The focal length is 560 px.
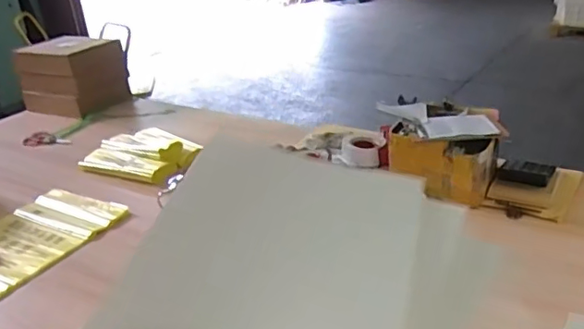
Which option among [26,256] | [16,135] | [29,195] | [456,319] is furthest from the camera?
[16,135]

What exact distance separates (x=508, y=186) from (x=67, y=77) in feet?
5.451

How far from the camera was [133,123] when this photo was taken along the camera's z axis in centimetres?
215.1

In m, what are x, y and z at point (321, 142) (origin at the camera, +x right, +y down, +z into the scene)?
(0.083, -0.062, 1.589)

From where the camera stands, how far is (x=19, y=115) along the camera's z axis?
6.910 feet

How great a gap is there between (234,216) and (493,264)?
0.272 metres

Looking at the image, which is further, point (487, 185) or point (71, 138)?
point (71, 138)

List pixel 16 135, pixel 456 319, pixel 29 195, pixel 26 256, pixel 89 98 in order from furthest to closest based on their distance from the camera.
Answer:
pixel 89 98 → pixel 16 135 → pixel 29 195 → pixel 26 256 → pixel 456 319

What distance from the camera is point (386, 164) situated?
4.789ft

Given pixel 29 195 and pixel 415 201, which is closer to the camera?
pixel 415 201

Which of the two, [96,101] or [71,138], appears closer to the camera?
[71,138]

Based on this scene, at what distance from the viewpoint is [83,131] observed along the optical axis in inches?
79.94

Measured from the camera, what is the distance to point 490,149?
131.7cm

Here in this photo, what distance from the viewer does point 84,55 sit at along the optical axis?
2.158m

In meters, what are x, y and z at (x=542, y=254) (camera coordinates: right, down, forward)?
(0.482, 0.173, 1.074)

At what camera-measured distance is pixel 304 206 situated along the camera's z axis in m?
0.641

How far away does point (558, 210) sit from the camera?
4.224ft

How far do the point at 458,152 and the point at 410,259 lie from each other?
785 millimetres

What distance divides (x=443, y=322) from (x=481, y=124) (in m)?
0.899

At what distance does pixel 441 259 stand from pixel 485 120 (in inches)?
33.78

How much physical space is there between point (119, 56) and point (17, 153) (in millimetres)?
569

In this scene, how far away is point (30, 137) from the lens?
6.514 ft

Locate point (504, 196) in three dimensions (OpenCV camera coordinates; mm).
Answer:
(514, 77, 1355)
